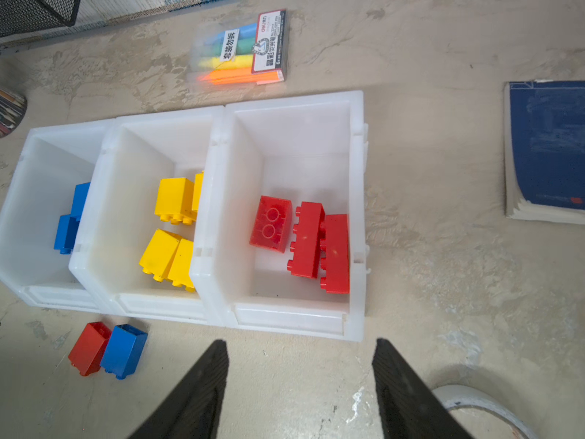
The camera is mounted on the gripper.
Question: Would a gripper entering from the left border of the photo reach the blue brick at 124,350 sooner than one entering from the right border?
Answer: Yes.

Question: Would lifting the blue brick at 124,350 straight up in the picture leave it on the left side of the image?
Answer: Yes.

Question: Splitting the image down the middle, would the right piece hold more or less of the red brick at 89,348 than the left piece?
Answer: Less.

Question: Measuring x from the photo's centre, increasing to the left, is the red brick at 89,348's horizontal error negative or positive?
Answer: Positive.

